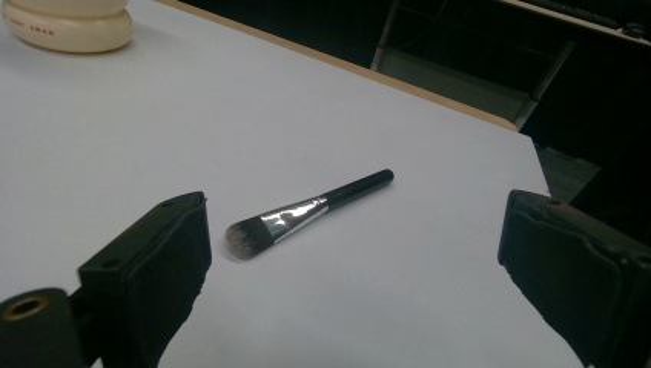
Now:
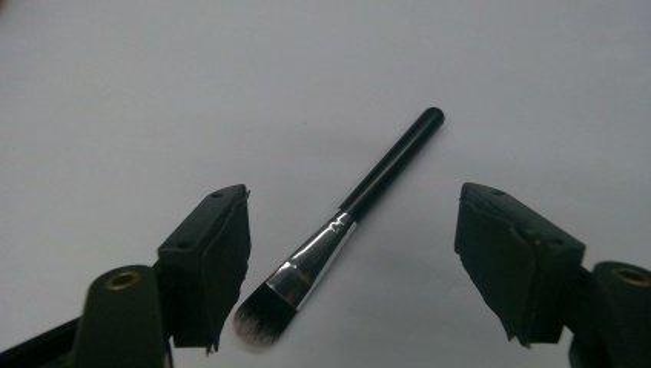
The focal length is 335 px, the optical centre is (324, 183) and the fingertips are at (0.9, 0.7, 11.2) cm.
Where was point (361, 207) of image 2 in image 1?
[334, 199]
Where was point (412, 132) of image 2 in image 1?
[372, 176]
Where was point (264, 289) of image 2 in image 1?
[256, 217]
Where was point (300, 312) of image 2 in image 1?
[276, 245]
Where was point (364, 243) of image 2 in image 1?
[328, 227]
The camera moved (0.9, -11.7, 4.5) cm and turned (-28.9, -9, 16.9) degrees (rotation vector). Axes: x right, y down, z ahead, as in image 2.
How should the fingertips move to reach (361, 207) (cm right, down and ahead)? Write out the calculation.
Same point in image 1: (334, 199)
Lens distortion: small
Without the rotation = (334, 199) rotated by (28.9, 9, -16.9) degrees = (369, 6)
Disparity in y = 6 - 207 = -201 px
Pixels from centre = 6 - 183 = -177 px
Depth = (focal length * move down - pixels from centre * move ahead) / disparity = (335 * (-11.7) - (-177) * 4.5) / (-201) = (-3919.5 - (-796.5)) / (-201) = -3123 / (-201) = 15.5 cm
Right of the camera = (x - centre x) * depth / focal length = (361 - 324) * 15.5 / 335 = 1.7 cm
Down from the camera = (y - centre y) * depth / focal length = (207 - 183) * 15.5 / 335 = 1.1 cm
Offset = (right, down, depth) - fingertips = (1.7, 1.1, 15.5) - (0.9, 0.7, 11.2) = (0.8, 0.4, 4.3) cm
Would the fingertips close on that exact spot? no
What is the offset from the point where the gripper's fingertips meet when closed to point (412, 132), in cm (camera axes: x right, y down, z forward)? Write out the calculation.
Same point in image 1: (372, 176)
Lens distortion: small
Without the rotation = (372, 176) rotated by (28.9, 9, -16.9) degrees = (407, -40)
Disparity in y = -40 - 132 = -172 px
Pixels from centre = -40 - 183 = -223 px
Depth = (focal length * move down - pixels from centre * move ahead) / disparity = (335 * (-11.7) - (-223) * 4.5) / (-172) = (-3919.5 - (-1003.5)) / (-172) = -2916 / (-172) = 17.0 cm
Right of the camera = (x - centre x) * depth / focal length = (412 - 324) * 17.0 / 335 = 4.5 cm
Down from the camera = (y - centre y) * depth / focal length = (132 - 183) * 17.0 / 335 = -2.6 cm
Offset = (right, down, depth) - fingertips = (4.5, -2.6, 17.0) - (0.9, 0.7, 11.2) = (3.6, -3.3, 5.8) cm
Would the fingertips close on that exact spot? no
